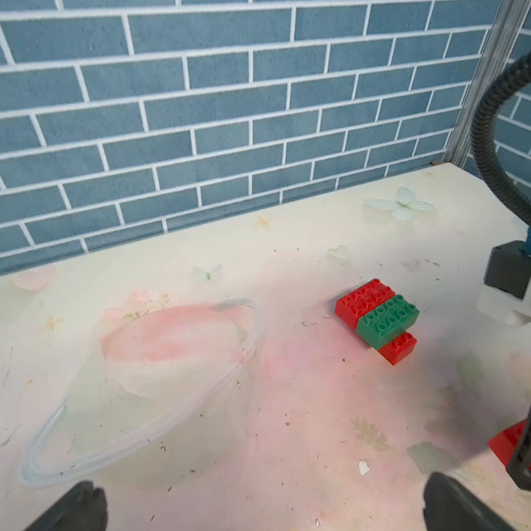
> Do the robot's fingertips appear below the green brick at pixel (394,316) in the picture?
yes
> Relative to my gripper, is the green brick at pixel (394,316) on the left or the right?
right
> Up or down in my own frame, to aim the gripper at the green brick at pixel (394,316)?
down
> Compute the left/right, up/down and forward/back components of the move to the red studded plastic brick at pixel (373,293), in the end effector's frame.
4.8 inches right; 3.4 inches down; 10.8 inches forward
